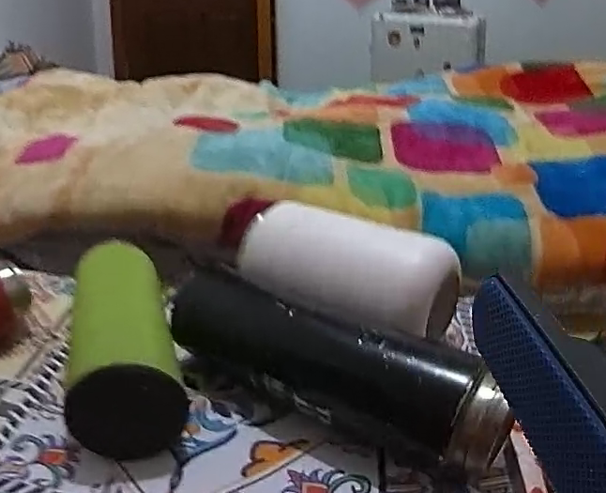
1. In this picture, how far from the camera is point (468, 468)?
262 mm.
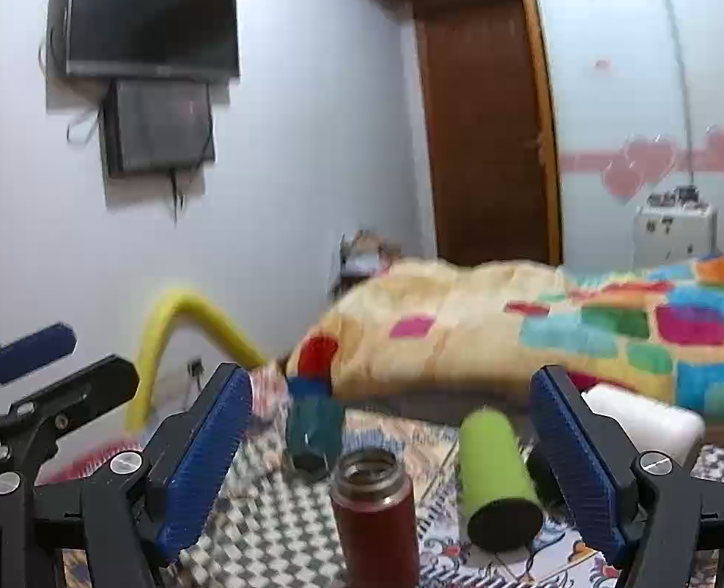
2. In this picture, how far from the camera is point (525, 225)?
2809 mm.
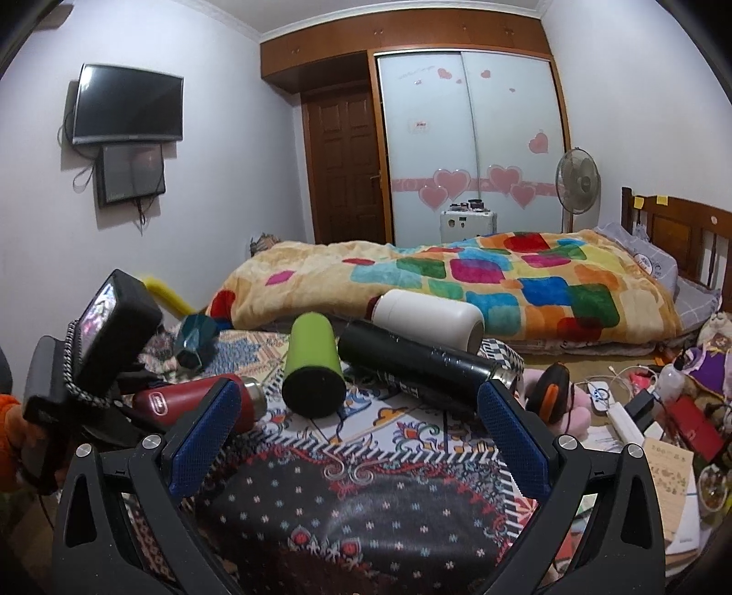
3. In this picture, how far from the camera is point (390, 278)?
703 mm.
